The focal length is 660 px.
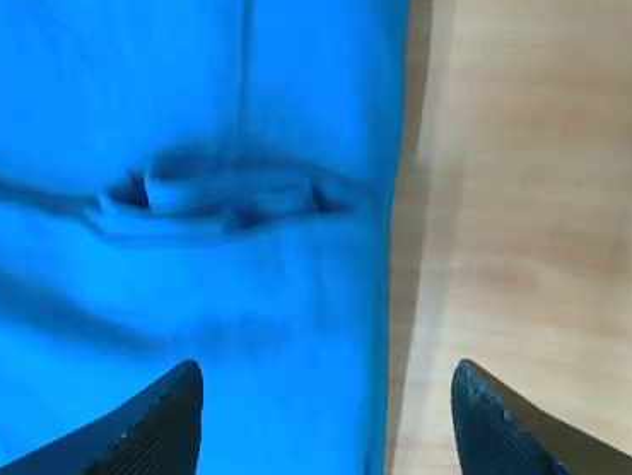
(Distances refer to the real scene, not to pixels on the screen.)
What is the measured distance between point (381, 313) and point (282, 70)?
0.071 m

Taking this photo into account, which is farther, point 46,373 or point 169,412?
point 46,373

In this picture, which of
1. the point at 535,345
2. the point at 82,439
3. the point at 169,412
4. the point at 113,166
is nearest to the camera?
the point at 82,439

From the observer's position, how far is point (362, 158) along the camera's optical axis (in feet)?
0.579

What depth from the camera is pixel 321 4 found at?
170mm

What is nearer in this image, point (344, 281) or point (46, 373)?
point (344, 281)

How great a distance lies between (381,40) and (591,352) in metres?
0.100

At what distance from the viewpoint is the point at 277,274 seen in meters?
0.189

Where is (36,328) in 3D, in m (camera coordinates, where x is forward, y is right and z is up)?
(0.222, -0.094, -0.031)

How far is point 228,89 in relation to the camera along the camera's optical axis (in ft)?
0.608

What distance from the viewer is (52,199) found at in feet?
0.724

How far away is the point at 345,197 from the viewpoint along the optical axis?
0.590 ft

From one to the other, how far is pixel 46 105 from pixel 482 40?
0.438 feet

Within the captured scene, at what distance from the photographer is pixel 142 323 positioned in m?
0.211

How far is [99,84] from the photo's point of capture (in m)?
0.201

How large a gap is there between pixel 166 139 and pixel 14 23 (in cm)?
6.2

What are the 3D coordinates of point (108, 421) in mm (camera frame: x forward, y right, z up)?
(105, -33, -30)

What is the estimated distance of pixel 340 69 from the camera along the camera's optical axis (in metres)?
0.172

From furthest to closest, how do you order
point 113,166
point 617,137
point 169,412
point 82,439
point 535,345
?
1. point 113,166
2. point 535,345
3. point 617,137
4. point 169,412
5. point 82,439

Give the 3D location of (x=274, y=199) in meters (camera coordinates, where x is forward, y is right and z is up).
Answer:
(0.184, -0.011, 0.010)

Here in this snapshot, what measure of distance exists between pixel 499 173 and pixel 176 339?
0.358ft

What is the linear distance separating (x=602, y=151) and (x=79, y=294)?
164 millimetres

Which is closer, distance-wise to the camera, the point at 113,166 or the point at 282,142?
the point at 282,142
